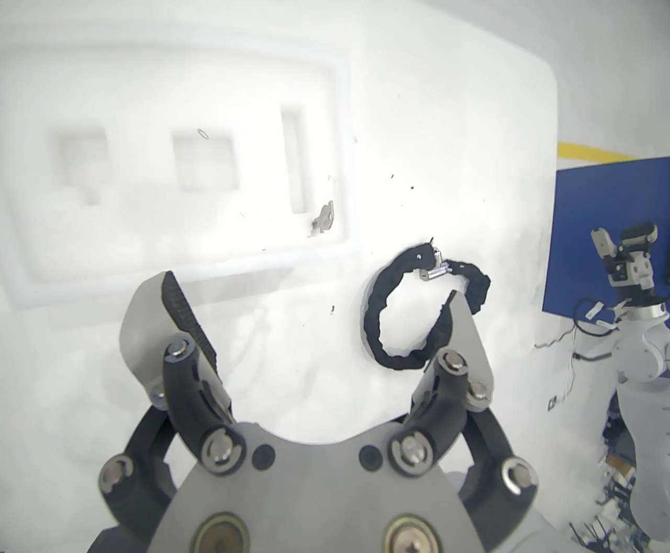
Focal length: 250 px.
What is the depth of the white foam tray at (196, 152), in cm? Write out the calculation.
True size ~ 22.7 cm
Edge pixels: (168, 26), (180, 279)
Apparent size = sqrt((180 - 168)**2 + (279 - 26)**2) = 253 px
Distance from the camera = focal length * true size / apparent size = 250 * 22.7 / 253 = 22.4 cm
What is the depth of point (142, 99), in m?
0.20
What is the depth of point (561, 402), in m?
2.08
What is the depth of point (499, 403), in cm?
167.8
